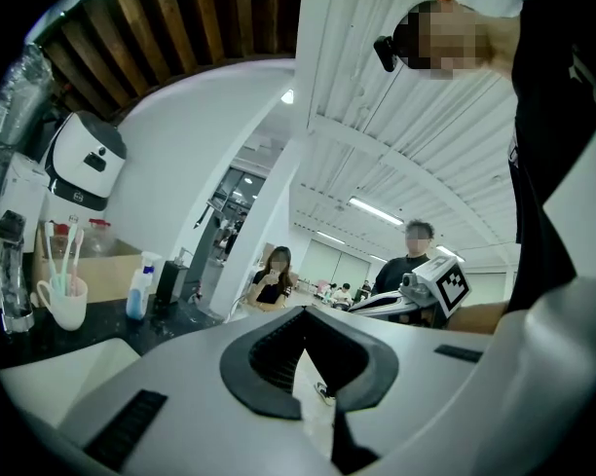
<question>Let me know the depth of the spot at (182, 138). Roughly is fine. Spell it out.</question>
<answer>Seventy-six centimetres</answer>
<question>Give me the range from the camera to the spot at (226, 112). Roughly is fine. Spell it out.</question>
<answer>Eighty-two centimetres</answer>
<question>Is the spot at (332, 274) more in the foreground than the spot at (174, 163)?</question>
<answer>No</answer>
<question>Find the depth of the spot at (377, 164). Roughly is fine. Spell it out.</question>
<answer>One hundred sixty-eight centimetres</answer>
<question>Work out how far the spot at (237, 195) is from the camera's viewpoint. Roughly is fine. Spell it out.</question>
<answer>Six hundred fifty-two centimetres</answer>
